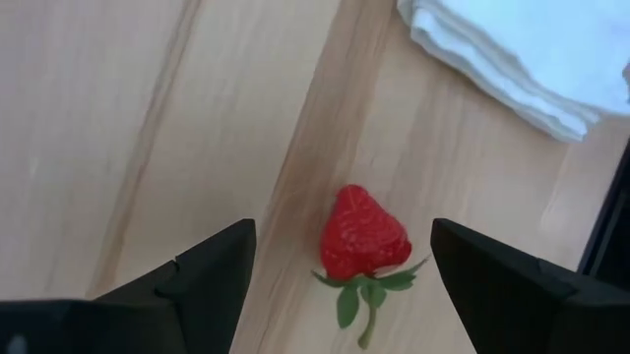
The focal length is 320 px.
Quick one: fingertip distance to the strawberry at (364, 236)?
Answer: 0.8 centimetres.
